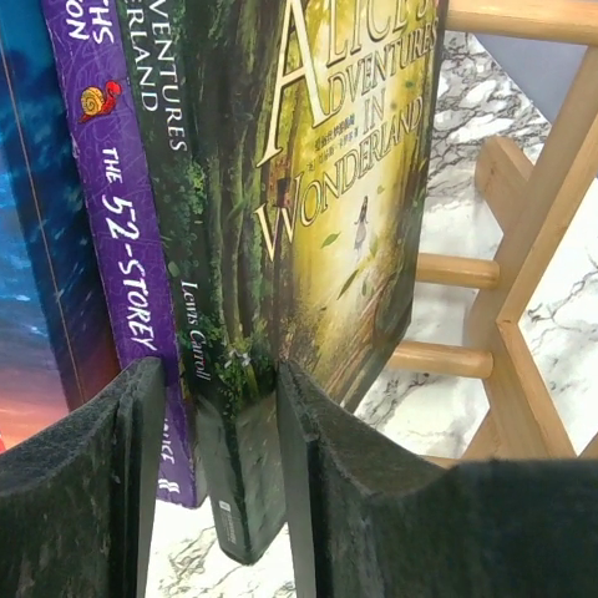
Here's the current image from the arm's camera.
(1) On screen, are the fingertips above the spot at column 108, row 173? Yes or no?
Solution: no
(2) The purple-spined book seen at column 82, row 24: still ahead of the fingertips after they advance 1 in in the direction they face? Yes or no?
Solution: no
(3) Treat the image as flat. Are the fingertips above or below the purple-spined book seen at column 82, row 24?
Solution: below
